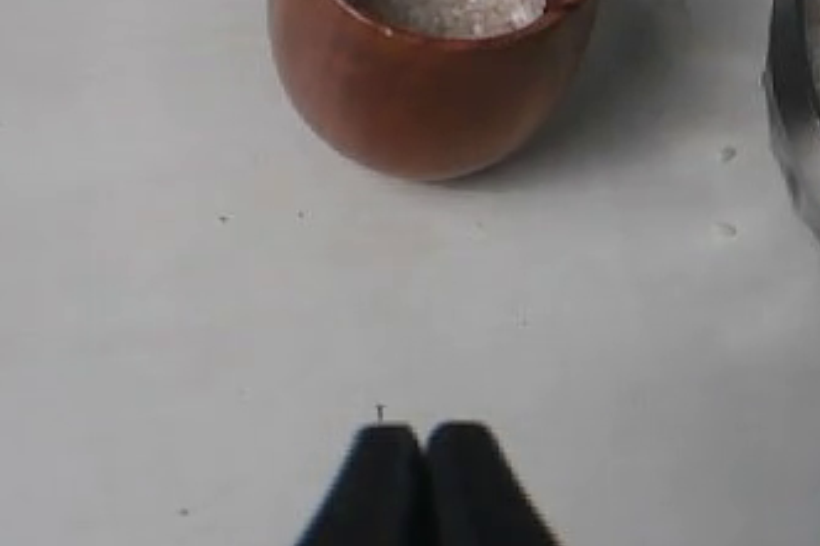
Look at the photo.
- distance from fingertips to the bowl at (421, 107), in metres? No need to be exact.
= 0.15
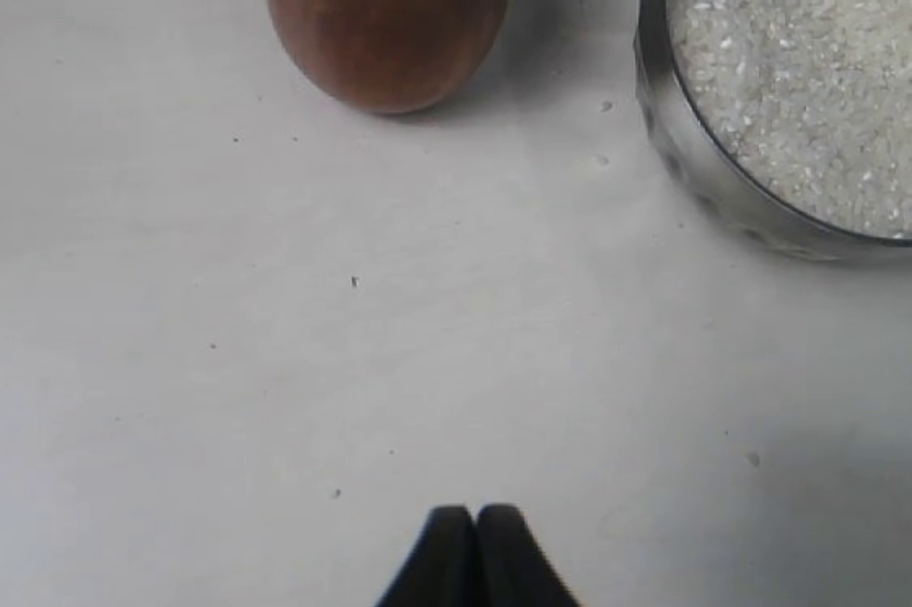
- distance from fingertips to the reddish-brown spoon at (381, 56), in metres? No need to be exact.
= 0.16
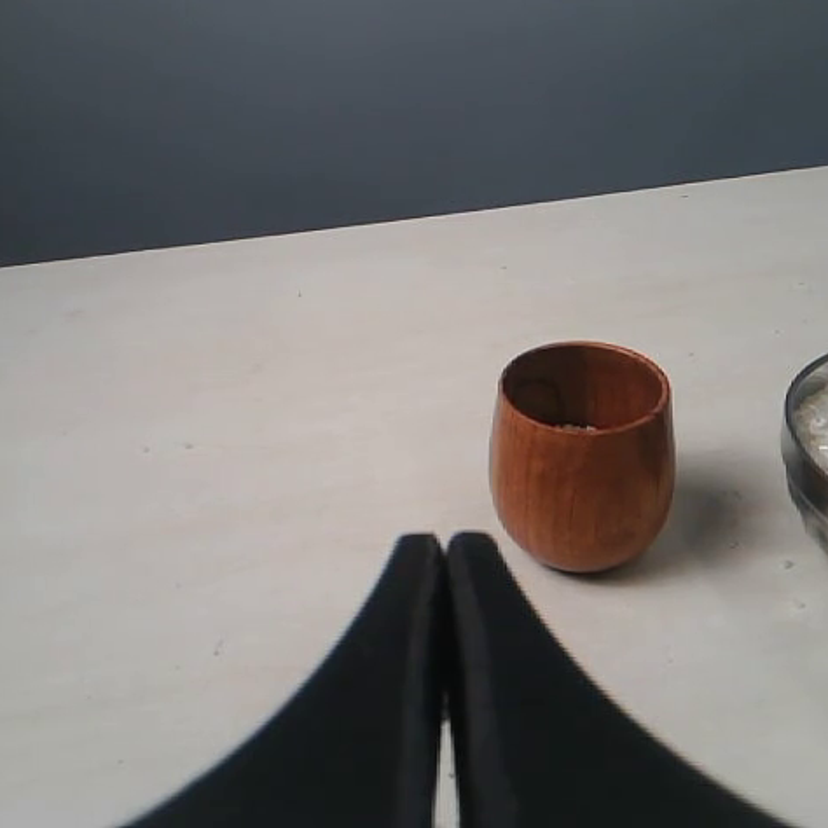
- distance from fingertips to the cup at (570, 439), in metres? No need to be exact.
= 0.20
